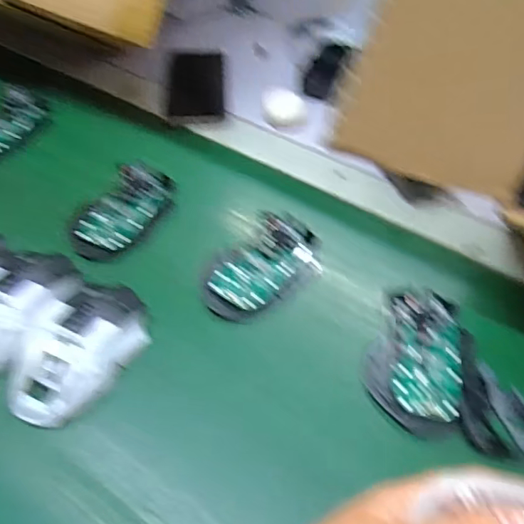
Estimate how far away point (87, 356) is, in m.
0.355
